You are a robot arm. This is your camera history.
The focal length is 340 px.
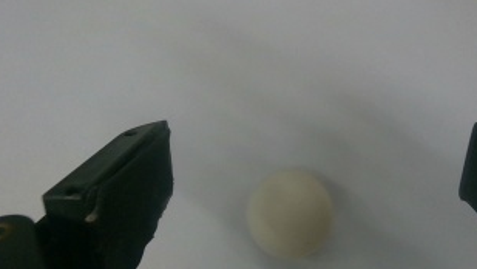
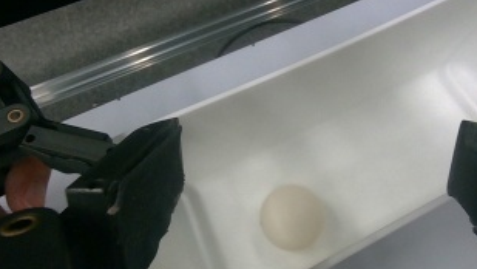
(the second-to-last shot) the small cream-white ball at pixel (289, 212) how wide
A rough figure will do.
5 centimeters
